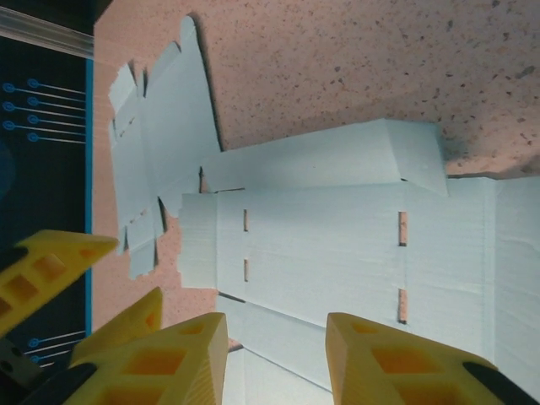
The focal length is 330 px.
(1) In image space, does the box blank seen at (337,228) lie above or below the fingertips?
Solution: above
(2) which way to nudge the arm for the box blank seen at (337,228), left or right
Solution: right
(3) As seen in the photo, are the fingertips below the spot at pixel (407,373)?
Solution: no
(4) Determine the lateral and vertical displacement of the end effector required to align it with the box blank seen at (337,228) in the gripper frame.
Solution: 1.7 inches to the right and 1.6 inches down
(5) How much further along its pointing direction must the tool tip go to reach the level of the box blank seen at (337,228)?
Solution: 5.0 inches
